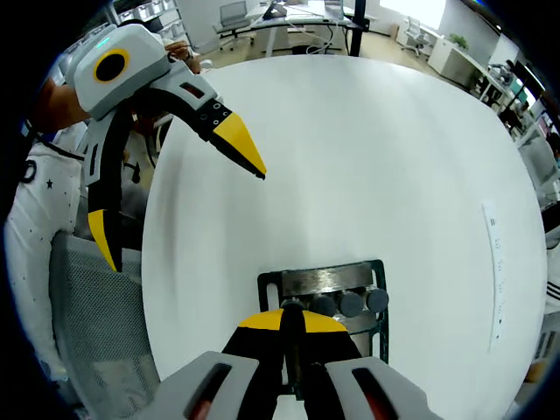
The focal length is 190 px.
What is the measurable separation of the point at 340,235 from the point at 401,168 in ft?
0.454

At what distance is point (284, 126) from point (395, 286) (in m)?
0.262

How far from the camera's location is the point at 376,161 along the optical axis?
0.739ft

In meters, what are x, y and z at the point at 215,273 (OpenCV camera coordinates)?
(-0.083, 0.059, 0.197)

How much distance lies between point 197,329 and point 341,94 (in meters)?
0.432

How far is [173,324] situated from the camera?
180mm

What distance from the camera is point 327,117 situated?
25.3 cm

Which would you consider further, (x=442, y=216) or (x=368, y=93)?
(x=368, y=93)

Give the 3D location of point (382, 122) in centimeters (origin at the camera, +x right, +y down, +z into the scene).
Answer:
(15.8, -16.7, 24.8)

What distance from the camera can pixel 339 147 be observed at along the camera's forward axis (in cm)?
23.5

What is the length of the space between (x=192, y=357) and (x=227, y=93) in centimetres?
45.1

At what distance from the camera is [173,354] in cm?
16.7

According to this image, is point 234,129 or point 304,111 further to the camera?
point 304,111

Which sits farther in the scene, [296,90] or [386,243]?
[296,90]

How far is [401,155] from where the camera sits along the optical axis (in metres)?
0.227

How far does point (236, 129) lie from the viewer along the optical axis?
124mm

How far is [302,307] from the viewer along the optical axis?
0.128m
